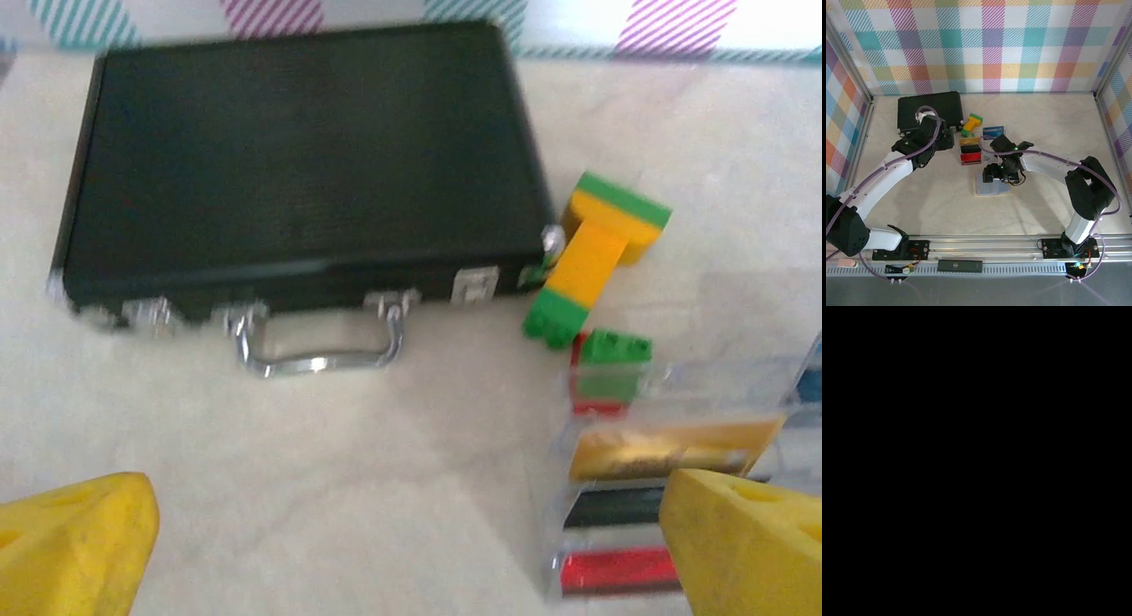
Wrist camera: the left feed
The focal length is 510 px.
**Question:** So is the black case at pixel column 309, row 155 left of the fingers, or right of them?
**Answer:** Left.

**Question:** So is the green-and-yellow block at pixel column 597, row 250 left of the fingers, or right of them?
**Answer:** Right.

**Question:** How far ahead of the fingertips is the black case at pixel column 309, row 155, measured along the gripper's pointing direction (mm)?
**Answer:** About 254 millimeters.

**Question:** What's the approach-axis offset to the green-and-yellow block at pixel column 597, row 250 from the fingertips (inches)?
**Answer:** About 9.3 inches.

